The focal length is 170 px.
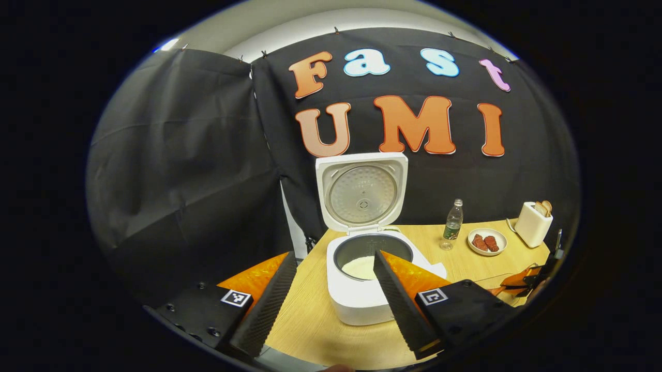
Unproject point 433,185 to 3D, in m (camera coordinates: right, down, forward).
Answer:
(0.477, -0.012, 0.664)

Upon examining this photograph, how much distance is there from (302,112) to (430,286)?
98.1cm

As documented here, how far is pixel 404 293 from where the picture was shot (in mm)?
71

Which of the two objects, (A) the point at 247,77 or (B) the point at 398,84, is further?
(A) the point at 247,77

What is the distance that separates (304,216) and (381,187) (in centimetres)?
88.1

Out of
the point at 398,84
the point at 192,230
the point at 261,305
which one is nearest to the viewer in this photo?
the point at 261,305

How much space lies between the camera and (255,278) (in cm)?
8.8

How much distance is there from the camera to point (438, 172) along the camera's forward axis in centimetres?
63.3

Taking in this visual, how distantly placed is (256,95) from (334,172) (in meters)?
0.999

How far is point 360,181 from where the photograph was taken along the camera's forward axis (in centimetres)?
41.4

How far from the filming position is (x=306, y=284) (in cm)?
43.4

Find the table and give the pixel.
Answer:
(310,325)

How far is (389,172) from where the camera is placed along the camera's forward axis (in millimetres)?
397

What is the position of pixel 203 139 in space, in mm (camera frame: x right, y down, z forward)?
(-568, -244, 545)

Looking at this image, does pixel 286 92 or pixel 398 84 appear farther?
pixel 286 92

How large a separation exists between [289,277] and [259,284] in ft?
0.130

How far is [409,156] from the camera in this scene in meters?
0.672

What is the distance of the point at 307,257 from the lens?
59.7 cm

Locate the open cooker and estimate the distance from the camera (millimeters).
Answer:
[362, 269], 420 millimeters
